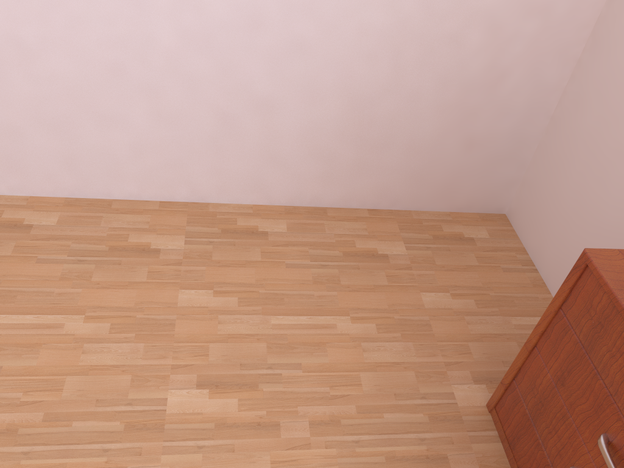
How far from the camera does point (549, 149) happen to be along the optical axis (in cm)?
199

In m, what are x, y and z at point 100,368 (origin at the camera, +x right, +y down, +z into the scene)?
(-0.58, 0.37, 1.49)

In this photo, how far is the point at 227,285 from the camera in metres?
1.78

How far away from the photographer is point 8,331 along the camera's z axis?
1539 millimetres

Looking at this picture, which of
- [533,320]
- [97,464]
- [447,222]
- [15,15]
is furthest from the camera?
[447,222]

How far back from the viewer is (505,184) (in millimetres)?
2176

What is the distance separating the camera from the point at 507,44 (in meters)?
1.78

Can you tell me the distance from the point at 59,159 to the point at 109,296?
56 cm

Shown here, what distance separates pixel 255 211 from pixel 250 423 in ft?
2.90

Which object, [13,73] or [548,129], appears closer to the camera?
[13,73]

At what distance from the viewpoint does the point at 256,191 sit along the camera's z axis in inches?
81.6

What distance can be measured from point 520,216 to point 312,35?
111 cm

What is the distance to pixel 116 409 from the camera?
1406 millimetres

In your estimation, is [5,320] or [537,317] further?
[537,317]

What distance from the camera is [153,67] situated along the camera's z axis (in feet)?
5.60

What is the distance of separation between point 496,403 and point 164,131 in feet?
4.47

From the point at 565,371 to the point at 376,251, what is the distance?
0.89 m

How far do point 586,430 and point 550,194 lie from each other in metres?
1.04

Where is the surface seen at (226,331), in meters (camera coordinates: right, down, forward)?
(-0.26, 0.30, 1.64)

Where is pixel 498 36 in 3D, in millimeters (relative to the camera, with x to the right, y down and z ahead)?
(605, -641, 1756)

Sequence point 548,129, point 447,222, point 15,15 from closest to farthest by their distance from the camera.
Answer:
point 15,15, point 548,129, point 447,222

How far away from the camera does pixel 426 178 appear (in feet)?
6.95

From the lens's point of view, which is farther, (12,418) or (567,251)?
(567,251)
